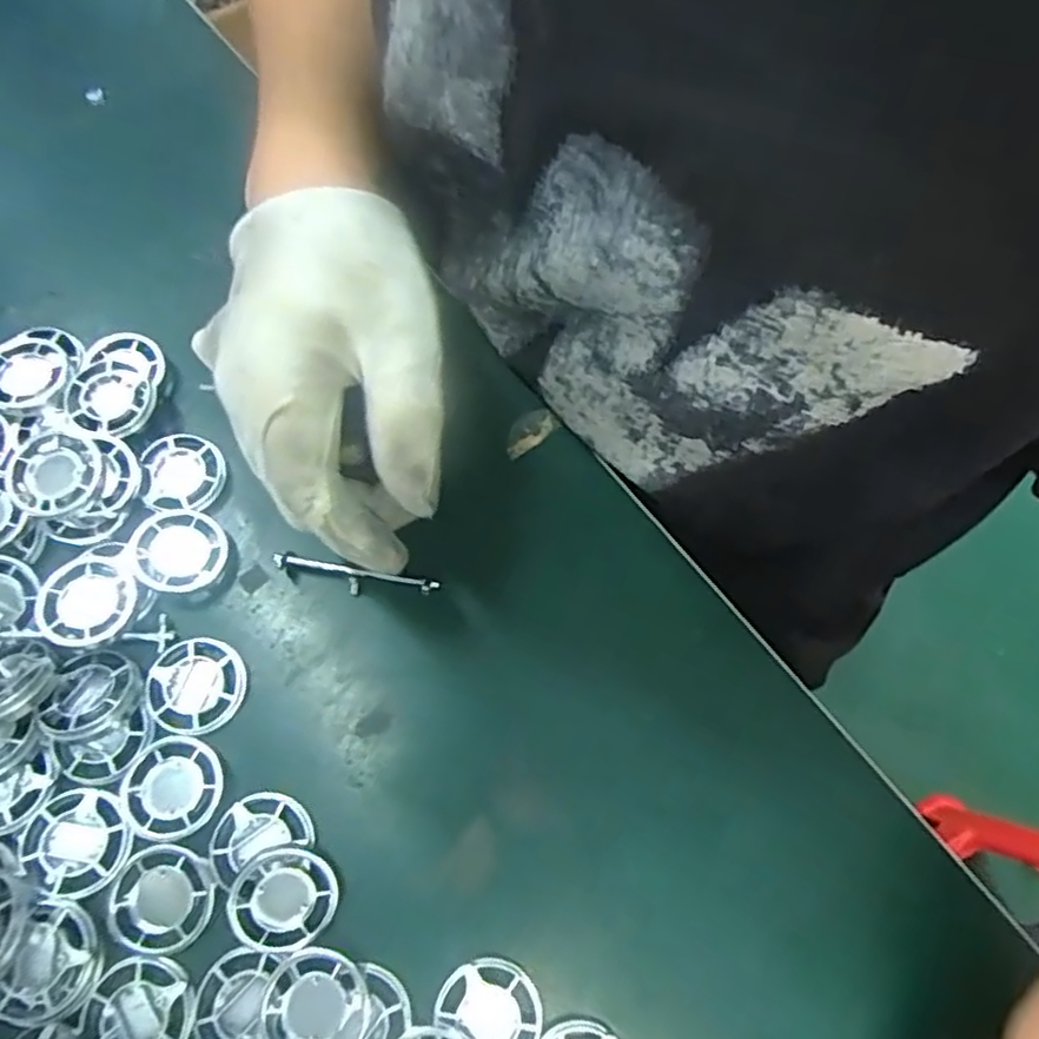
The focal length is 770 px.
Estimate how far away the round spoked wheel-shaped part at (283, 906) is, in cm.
29.0
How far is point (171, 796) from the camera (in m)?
0.302
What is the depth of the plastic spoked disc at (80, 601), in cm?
32.3
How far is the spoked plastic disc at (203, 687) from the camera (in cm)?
32.1
